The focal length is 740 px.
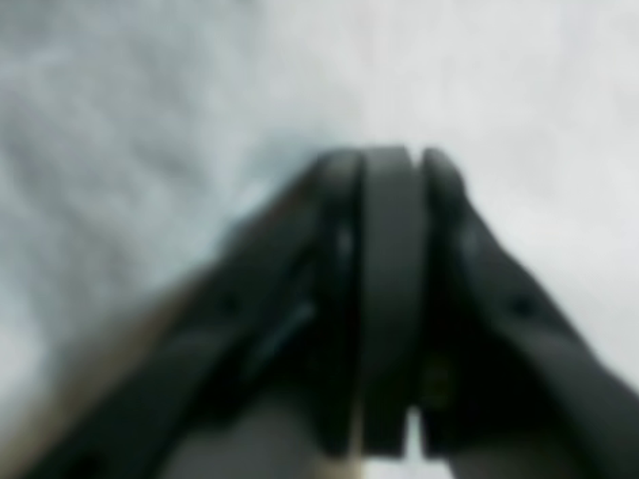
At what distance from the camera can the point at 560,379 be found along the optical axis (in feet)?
0.242

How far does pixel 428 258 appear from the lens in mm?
99

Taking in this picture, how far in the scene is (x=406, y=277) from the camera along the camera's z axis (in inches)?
3.85

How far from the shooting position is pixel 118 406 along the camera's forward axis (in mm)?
73

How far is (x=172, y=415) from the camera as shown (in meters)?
0.071

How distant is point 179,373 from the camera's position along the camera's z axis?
0.254 feet

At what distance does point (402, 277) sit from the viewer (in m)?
0.098
